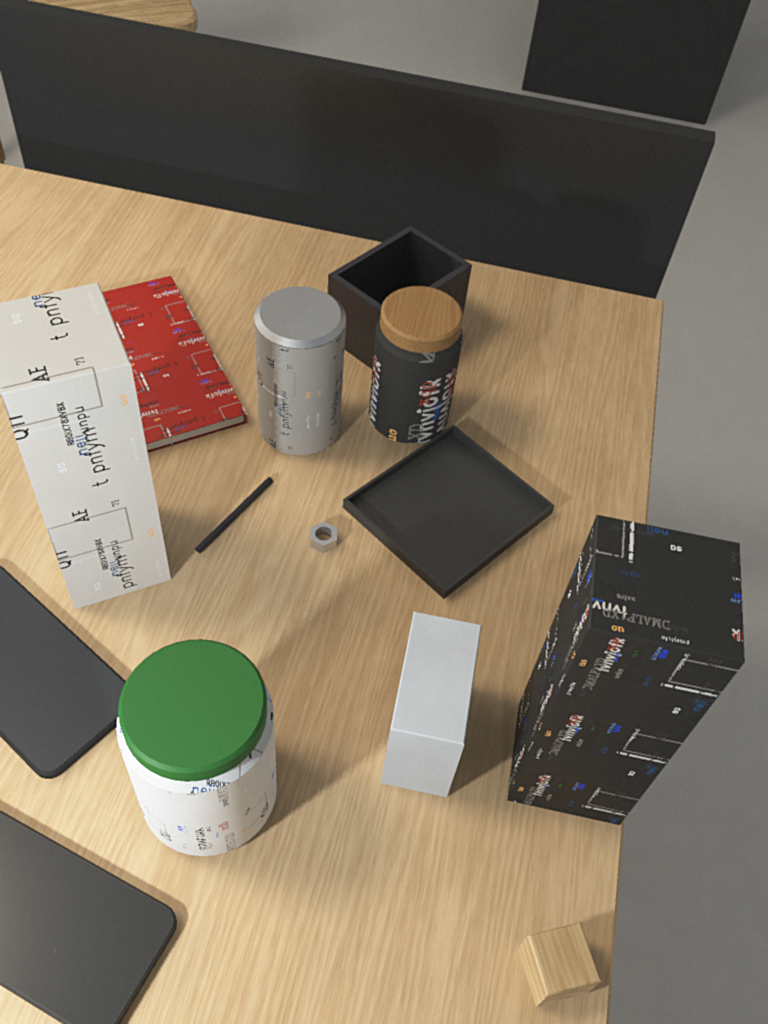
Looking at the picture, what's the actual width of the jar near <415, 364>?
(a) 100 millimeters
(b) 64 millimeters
(b) 64 millimeters
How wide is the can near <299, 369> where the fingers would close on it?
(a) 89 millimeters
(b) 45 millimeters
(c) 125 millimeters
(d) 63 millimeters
(d) 63 millimeters
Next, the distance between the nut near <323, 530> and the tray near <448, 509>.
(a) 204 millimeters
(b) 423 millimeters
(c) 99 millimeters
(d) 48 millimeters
(c) 99 millimeters
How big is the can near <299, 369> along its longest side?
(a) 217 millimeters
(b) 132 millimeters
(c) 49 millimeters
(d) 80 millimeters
(b) 132 millimeters
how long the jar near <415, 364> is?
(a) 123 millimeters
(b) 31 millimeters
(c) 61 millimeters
(a) 123 millimeters
